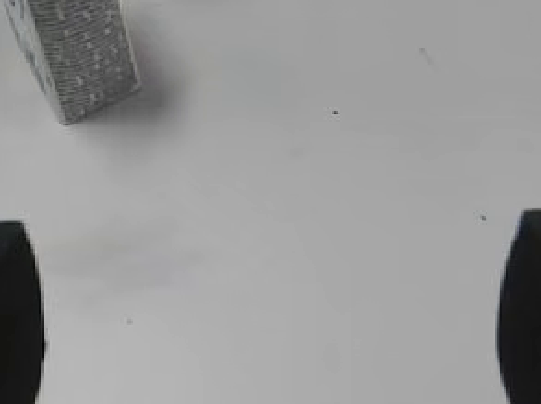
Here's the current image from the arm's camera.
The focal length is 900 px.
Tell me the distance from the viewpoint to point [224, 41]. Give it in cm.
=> 43.2 centimeters
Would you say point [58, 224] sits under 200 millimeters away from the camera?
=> no
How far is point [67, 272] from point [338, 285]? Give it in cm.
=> 10.9 centimeters
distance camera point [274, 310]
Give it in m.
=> 0.358 meters
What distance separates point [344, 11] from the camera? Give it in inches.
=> 17.2 inches
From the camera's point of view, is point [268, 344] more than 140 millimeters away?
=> yes
